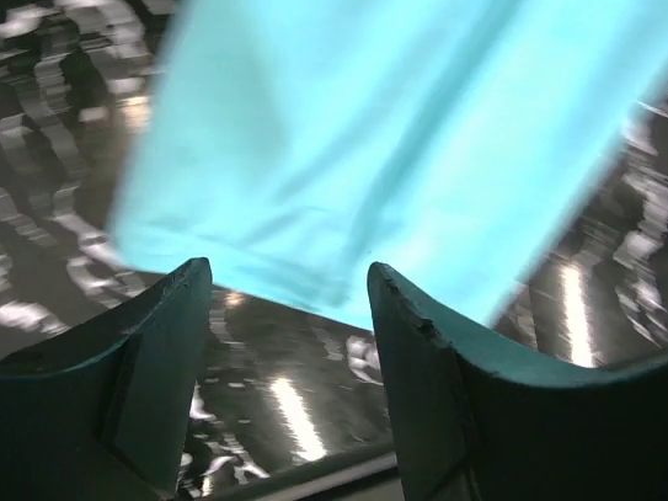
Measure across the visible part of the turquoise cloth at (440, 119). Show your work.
Physical size: about 23.7 cm
Endpoints: (150, 119), (624, 119)
Size in pixels = 624 - 150 = 474 px
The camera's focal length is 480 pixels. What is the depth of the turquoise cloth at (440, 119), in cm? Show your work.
Distance = focal length * physical size / size in pixels = 480 * 23.7 / 474 = 24.0 cm
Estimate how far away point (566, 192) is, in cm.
25.4
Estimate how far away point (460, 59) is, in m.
0.22
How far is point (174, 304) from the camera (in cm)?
10.6
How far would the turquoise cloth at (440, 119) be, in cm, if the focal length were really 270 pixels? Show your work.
Distance = focal length * physical size / size in pixels = 270 * 23.7 / 474 = 13.5 cm
